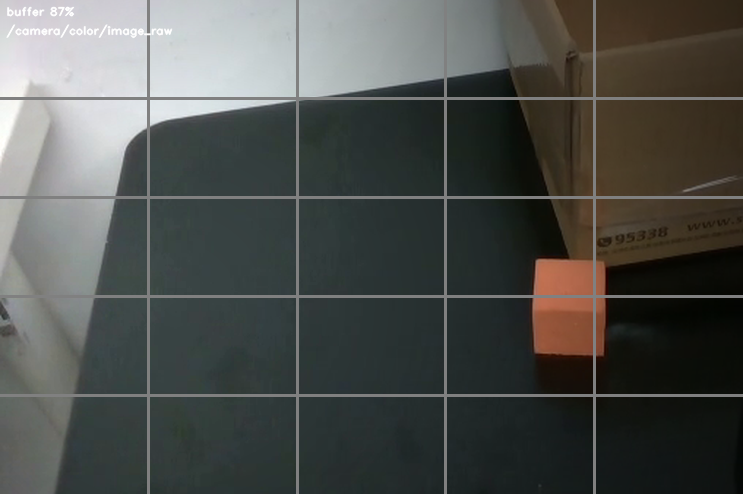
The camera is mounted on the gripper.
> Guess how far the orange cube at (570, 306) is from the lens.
45.0 centimeters
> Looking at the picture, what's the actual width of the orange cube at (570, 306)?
3.7 centimeters
